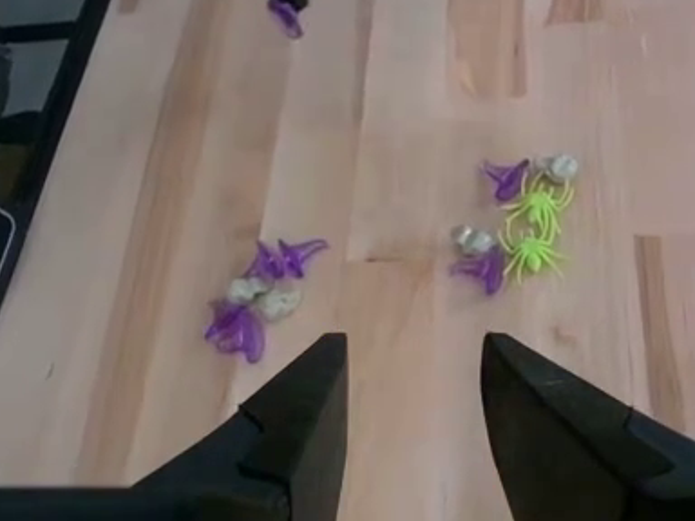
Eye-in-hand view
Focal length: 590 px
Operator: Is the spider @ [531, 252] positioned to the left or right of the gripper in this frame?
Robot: right
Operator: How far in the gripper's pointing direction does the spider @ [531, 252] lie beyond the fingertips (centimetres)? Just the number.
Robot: 15.2
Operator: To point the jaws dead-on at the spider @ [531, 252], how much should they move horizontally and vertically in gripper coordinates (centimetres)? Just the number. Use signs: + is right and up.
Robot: 6.0, -3.0
